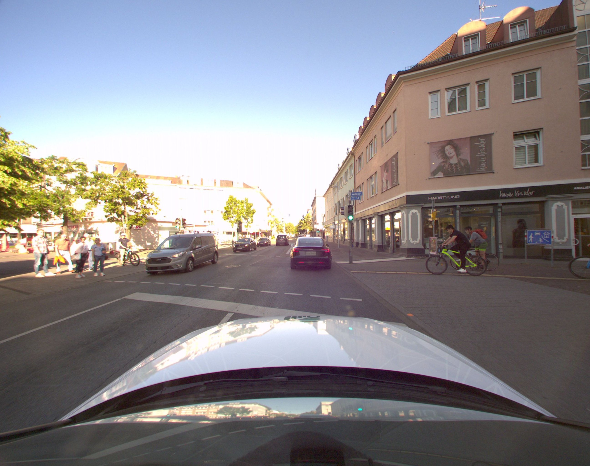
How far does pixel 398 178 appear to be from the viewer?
14506 millimetres

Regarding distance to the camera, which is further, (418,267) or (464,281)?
(418,267)

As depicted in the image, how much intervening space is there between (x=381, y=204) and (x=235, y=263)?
11.9 m

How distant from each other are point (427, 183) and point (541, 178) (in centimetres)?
514

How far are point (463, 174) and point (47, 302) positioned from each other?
1814 cm

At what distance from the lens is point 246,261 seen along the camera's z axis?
45.4 ft

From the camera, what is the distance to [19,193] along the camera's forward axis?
8818 mm

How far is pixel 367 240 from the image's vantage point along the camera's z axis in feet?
76.9

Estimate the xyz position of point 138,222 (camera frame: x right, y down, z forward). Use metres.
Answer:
(-15.05, -0.83, 20.75)

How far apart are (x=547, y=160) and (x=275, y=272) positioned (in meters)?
14.7

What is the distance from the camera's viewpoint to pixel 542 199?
11397 mm

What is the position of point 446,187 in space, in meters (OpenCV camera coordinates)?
(8.56, -2.52, 12.79)

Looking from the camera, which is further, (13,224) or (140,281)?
(13,224)

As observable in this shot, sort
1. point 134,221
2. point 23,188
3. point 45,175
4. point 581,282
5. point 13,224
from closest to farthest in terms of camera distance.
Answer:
point 581,282
point 23,188
point 13,224
point 45,175
point 134,221

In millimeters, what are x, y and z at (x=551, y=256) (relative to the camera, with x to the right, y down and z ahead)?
(12620, 1226, 11055)

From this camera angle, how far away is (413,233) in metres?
13.3

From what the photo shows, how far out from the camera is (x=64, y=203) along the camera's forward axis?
23847 mm

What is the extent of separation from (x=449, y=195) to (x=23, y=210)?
66.1 ft

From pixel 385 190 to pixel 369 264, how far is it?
785 cm

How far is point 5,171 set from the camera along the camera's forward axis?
8.15 meters

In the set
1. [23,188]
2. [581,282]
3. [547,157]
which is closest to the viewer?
[581,282]

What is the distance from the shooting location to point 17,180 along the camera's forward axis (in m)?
9.19

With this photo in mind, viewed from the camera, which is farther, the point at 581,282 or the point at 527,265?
the point at 527,265
